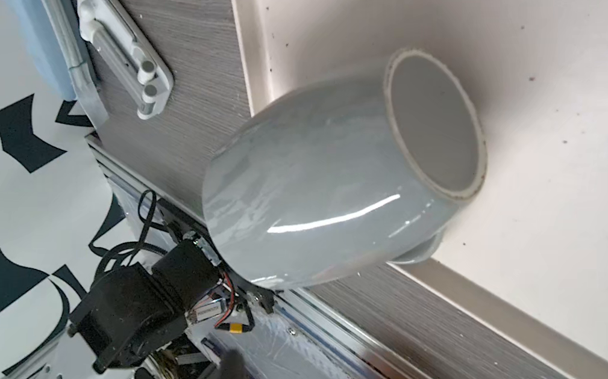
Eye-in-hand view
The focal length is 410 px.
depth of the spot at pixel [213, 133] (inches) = 12.9
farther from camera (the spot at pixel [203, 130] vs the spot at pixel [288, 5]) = spot at pixel [203, 130]
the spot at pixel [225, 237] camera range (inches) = 6.6
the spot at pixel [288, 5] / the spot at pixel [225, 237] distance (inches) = 4.3
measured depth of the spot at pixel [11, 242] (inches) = 23.5
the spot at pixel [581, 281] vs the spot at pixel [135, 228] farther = spot at pixel [135, 228]
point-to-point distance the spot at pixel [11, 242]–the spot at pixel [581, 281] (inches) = 27.8
